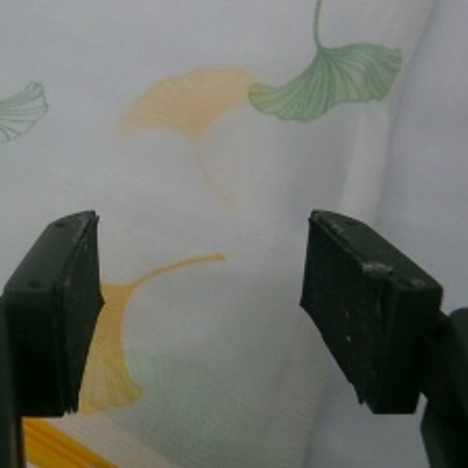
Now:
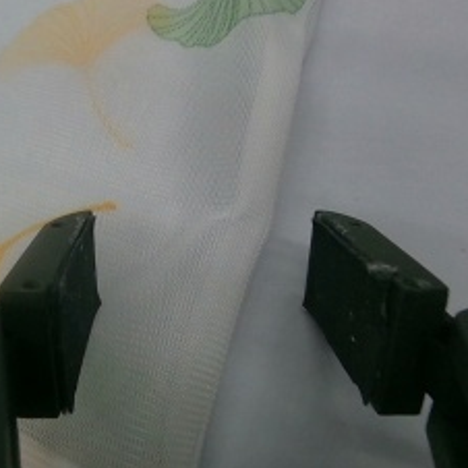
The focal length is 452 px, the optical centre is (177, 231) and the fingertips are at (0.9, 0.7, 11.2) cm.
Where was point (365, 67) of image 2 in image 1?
[442, 149]
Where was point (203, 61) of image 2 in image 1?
[299, 134]
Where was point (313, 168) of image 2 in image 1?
[397, 232]
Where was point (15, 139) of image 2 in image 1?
[136, 193]
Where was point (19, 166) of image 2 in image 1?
[140, 217]
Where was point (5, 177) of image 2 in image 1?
[128, 225]
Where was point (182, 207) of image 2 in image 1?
[282, 261]
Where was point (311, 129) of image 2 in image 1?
[395, 199]
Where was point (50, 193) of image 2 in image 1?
[168, 242]
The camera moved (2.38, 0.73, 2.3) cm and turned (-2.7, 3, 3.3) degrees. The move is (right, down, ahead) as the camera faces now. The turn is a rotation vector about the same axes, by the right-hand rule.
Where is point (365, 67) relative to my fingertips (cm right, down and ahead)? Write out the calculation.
Match in image 1: (442, 149)
Lens distortion: small
Without the rotation = (442, 149) rotated by (2.7, -3, -3.3) degrees = (408, 115)
Parallax in y = 115 - 67 = 48 px
Pixels from centre = 115 - 231 = -116 px
Depth = (focal length * move down - pixels from centre * move ahead) / parallax = (452 * 0.73 - (-116) * 2.3) / 48 = (329.96 - (-266.8)) / 48 = 596.76 / 48 = 12.4 cm
Right of the camera = (x - centre x) * depth / focal length = (365 - 177) * 12.4 / 452 = 5.2 cm
Down from the camera = (y - centre y) * depth / focal length = (67 - 231) * 12.4 / 452 = -4.5 cm
From the fingertips = (right, down, depth) - fingertips = (5.2, -4.5, 12.4) - (0.9, 0.7, 11.2) = (4.3, -5.2, 1.2) cm
Would closing now pinch that exact spot? no
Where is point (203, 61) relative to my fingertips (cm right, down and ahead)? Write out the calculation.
Match in image 1: (299, 134)
Lens distortion: small
Without the rotation = (299, 134) rotated by (2.7, -3, -3.3) degrees = (269, 107)
Parallax in x = 269 - 203 = 66 px
Pixels from centre = 269 - 177 = 92 px
Depth = (focal length * move right - pixels from centre * move ahead) / parallax = (452 * 2.38 - 92 * 2.3) / 66 = (1075.76 - 211.6) / 66 = 864.16 / 66 = 13.1 cm
Right of the camera = (x - centre x) * depth / focal length = (203 - 177) * 13.1 / 452 = 0.8 cm
Down from the camera = (y - centre y) * depth / focal length = (61 - 231) * 13.1 / 452 = -4.9 cm
From the fingertips = (right, down, depth) - fingertips = (0.8, -4.9, 13.1) - (0.9, 0.7, 11.2) = (-0.1, -5.6, 1.9) cm
Would closing now pinch that exact spot? no
